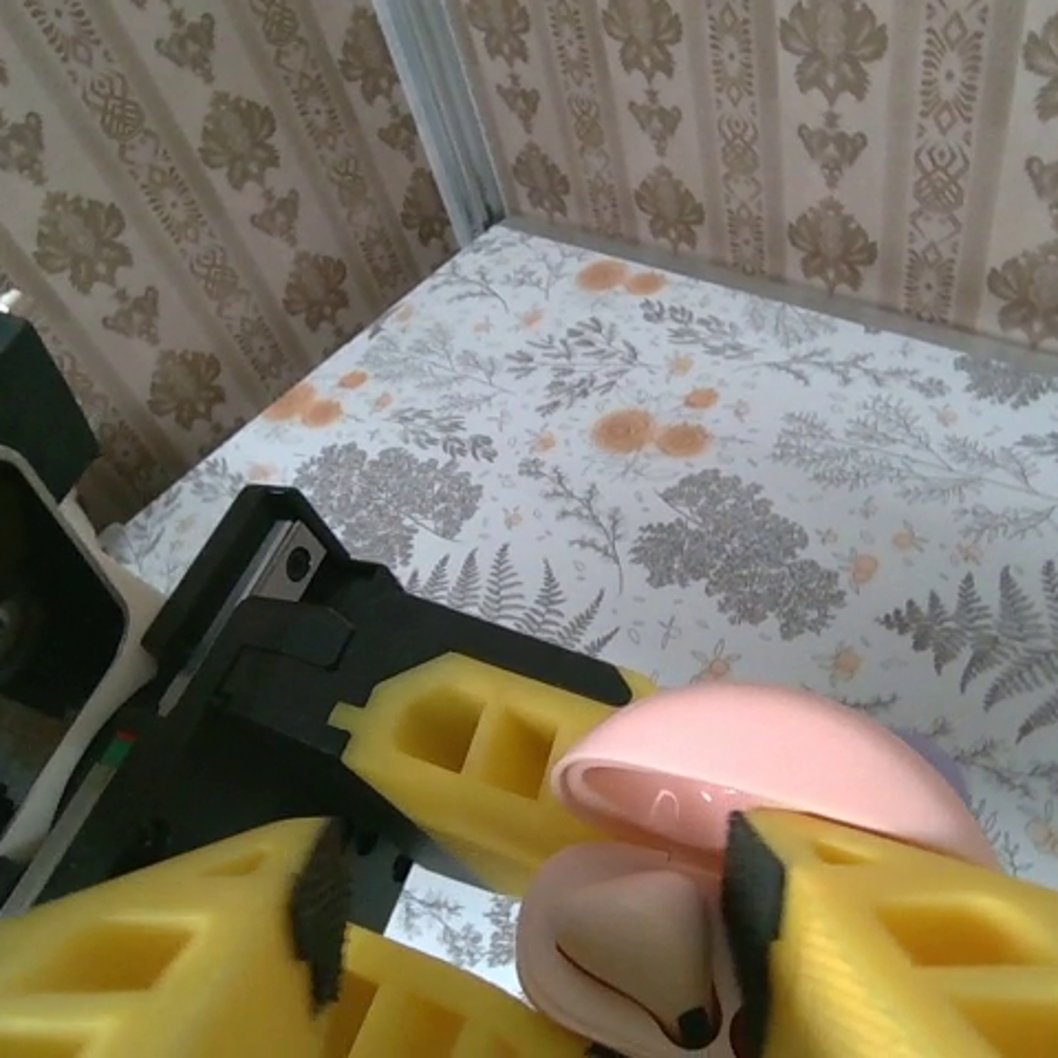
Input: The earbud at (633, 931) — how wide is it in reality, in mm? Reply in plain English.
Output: The estimated width of the earbud at (633, 931) is 16 millimetres.
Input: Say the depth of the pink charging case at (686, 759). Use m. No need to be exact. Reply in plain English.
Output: Seen from the camera, the pink charging case at (686, 759) lies at a depth of 0.09 metres.
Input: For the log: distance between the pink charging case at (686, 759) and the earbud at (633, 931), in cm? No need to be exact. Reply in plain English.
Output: The segment joining the pink charging case at (686, 759) and the earbud at (633, 931) has a length of 2 centimetres.
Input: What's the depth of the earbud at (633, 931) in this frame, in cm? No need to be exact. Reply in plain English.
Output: In this image, the depth of the earbud at (633, 931) is roughly 9 centimetres.
